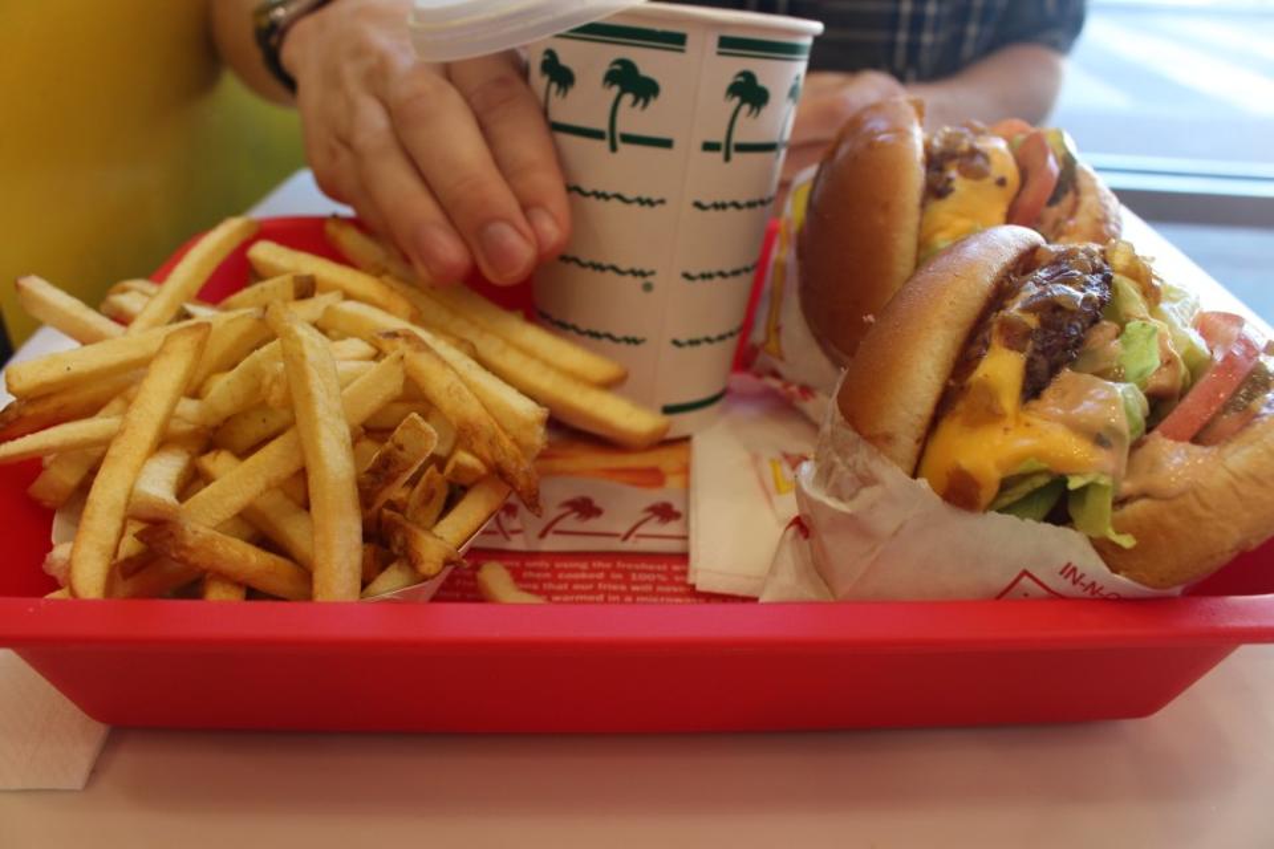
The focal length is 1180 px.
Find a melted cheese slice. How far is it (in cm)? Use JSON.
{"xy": [1002, 438], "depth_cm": 31.1}
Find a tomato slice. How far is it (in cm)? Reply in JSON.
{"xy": [1212, 389], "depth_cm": 33.0}
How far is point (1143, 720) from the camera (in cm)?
34.9
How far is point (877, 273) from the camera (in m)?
0.436
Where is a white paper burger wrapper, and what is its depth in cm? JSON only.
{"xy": [917, 540], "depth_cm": 33.0}
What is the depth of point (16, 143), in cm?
47.3
